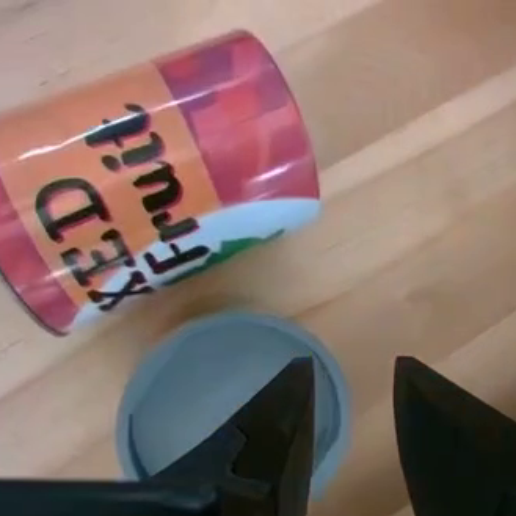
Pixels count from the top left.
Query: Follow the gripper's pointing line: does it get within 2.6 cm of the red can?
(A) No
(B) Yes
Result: A
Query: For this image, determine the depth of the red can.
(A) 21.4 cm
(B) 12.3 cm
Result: B
